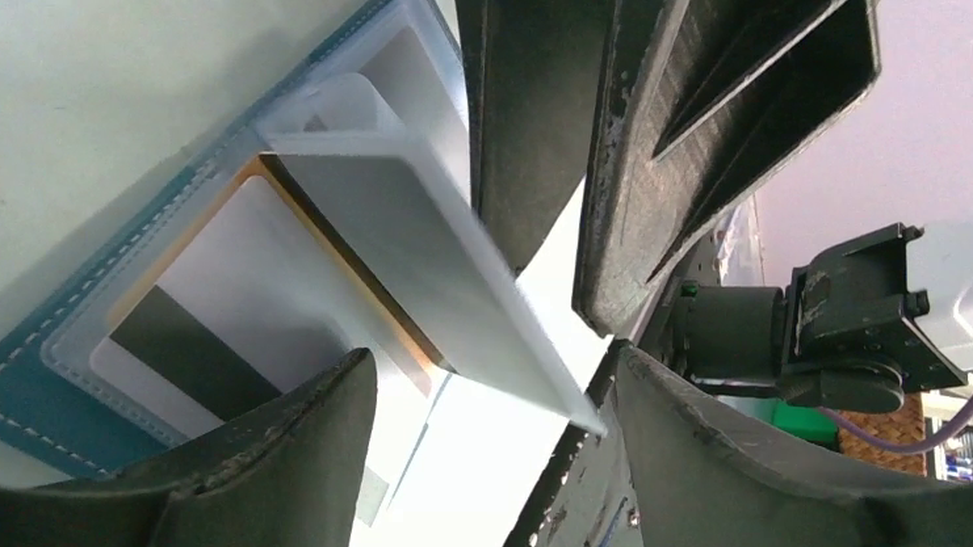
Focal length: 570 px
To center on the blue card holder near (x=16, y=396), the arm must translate left.
